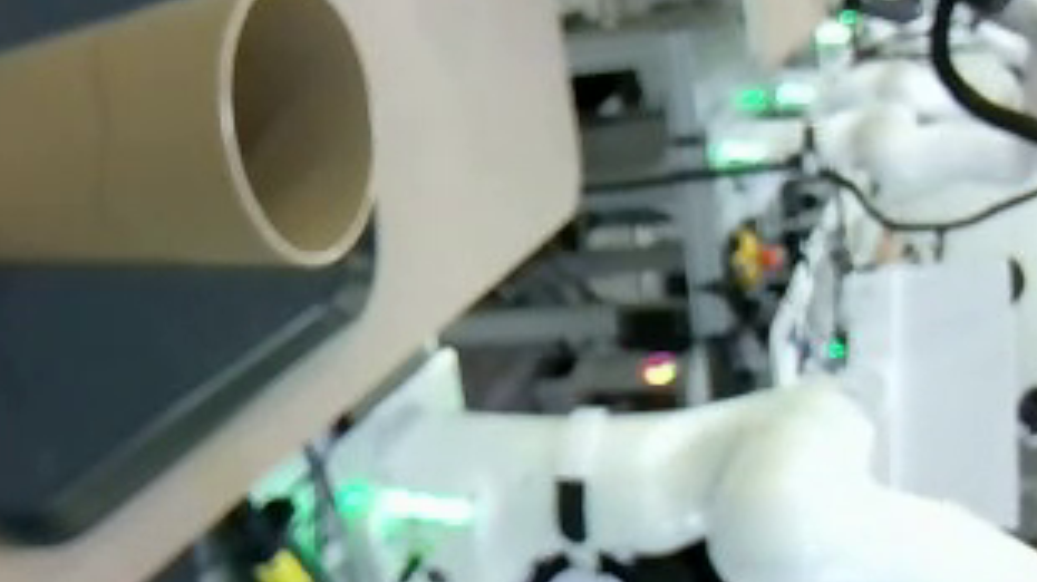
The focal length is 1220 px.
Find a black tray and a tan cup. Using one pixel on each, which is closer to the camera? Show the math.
Black tray: at (78, 386), depth ≈ 48.5 cm
Tan cup: at (125, 155), depth ≈ 32.9 cm
Depths: 32.9 < 48.5
Closer: tan cup
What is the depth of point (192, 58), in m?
0.316
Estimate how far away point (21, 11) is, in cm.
45.5
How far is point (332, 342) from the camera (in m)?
0.642
